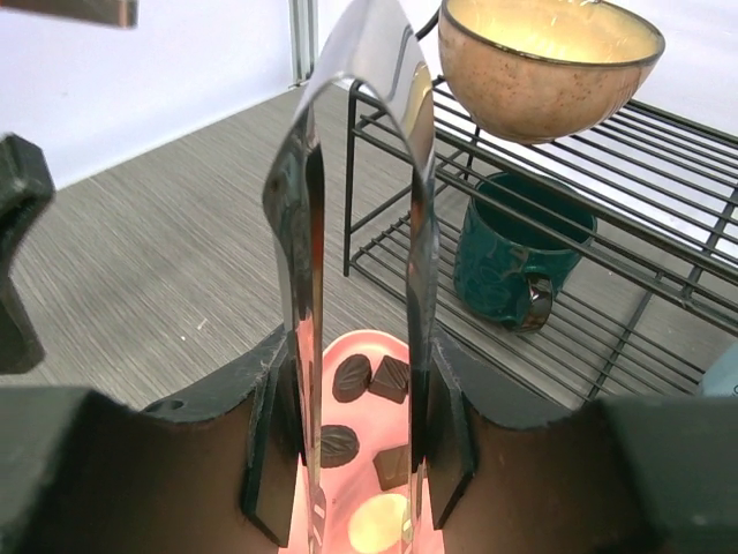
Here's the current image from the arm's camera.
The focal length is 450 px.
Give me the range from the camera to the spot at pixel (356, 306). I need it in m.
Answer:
0.373
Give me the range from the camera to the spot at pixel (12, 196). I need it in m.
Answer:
0.114
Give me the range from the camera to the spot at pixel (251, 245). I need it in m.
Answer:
0.414
